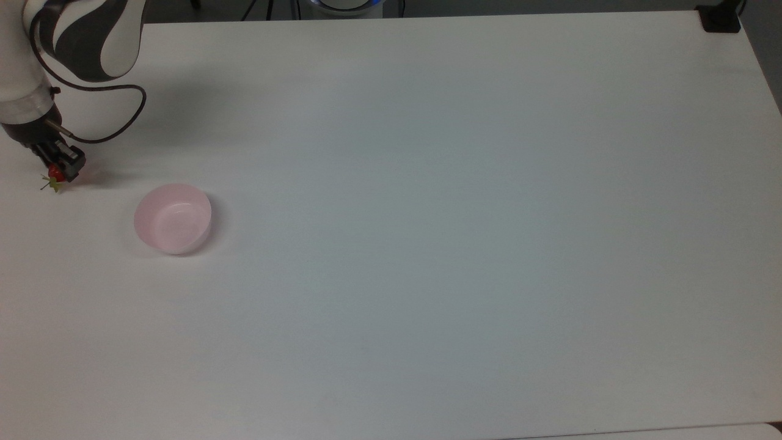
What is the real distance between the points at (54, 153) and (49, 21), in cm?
24.1
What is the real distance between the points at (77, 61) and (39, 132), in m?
0.17
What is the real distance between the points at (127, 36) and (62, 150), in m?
0.24
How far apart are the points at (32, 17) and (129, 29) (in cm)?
10.8
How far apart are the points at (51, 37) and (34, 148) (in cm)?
25.6
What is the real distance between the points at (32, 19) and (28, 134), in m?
0.17
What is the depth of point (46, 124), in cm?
76.3
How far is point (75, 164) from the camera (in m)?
0.82
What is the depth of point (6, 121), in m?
0.72
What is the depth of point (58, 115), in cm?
78.8
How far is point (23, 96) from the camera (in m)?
0.69
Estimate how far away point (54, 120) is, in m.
0.77
